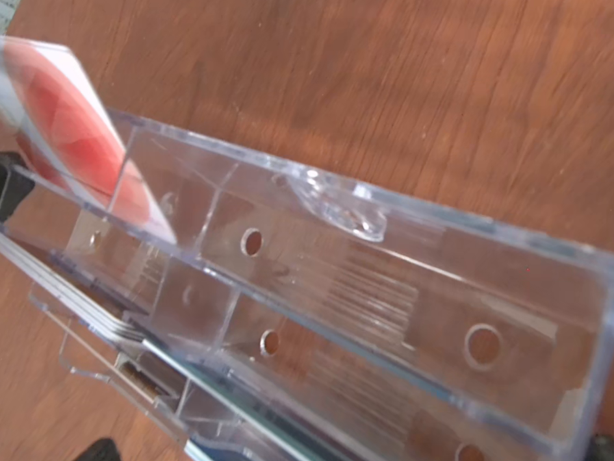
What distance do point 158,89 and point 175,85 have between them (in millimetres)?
15

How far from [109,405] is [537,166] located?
22.1cm

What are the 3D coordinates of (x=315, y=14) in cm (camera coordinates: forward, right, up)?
(21.8, 0.5, 9.8)

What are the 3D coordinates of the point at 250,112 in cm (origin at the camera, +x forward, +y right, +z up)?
(22.9, -2.7, 5.5)

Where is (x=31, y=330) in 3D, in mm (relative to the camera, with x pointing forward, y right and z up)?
(294, -160, -54)

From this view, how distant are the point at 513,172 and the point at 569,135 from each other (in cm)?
2.1

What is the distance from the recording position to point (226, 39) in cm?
25.2

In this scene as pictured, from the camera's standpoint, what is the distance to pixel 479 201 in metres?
0.16

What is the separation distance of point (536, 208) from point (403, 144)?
55 mm

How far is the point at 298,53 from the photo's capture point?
0.22m

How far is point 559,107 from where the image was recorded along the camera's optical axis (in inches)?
5.77

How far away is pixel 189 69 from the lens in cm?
26.4

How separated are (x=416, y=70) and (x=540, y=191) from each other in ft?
0.23

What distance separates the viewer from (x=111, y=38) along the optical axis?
0.32 meters

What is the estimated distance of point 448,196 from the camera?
0.16 meters

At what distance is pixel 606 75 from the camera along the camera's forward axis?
0.14 m

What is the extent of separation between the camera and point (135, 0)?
0.31 metres
